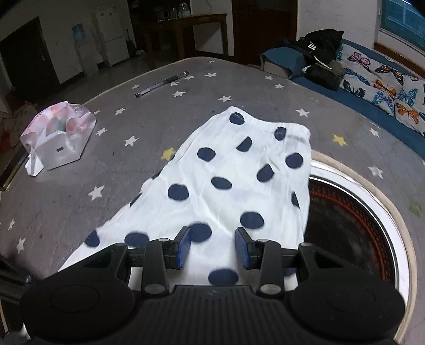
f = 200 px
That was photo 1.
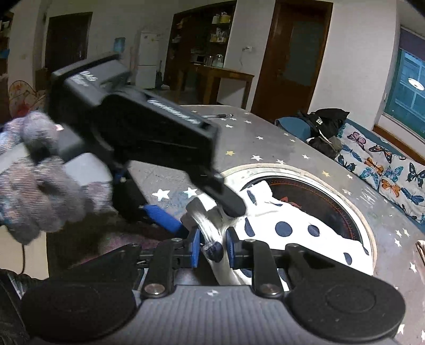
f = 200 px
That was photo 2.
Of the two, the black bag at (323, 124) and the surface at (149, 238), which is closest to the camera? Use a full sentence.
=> In this photo, of the black bag at (323, 124) and the surface at (149, 238), the one closer to the camera is the surface at (149, 238).
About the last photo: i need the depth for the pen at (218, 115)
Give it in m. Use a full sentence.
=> Along the camera's viewing axis, the pen at (218, 115) is 0.658m out.
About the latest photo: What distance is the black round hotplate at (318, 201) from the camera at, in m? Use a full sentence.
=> The black round hotplate at (318, 201) appears at a camera distance of 0.350m.
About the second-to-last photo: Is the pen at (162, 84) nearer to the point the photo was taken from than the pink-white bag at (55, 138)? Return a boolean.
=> false
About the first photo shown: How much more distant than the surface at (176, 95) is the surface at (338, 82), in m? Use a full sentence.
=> The additional distance from the camera to the surface at (338, 82), beyond the surface at (176, 95), is 0.666m.
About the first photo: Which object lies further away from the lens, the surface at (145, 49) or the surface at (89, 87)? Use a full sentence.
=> Checking the surface at (145, 49) against the surface at (89, 87), the farther from the camera turns out to be the surface at (145, 49).
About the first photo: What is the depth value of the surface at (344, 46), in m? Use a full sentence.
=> The camera sees the surface at (344, 46) at a depth of 1.062m.
